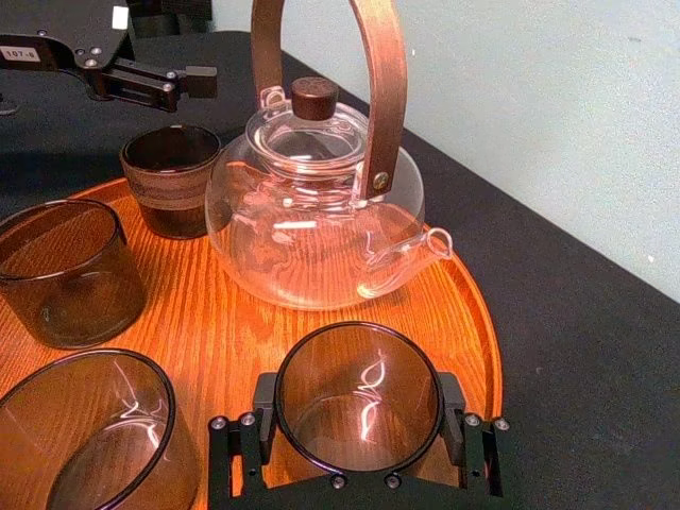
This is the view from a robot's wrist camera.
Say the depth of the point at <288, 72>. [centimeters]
58.8 cm.
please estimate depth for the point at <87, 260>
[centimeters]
It's about 21.5 cm away.
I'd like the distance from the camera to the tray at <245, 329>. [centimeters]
The depth is 25.5 cm.
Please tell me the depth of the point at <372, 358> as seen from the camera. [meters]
That's 0.193 m.
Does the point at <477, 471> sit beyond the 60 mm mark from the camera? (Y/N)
Y.
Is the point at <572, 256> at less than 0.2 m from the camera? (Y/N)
N.
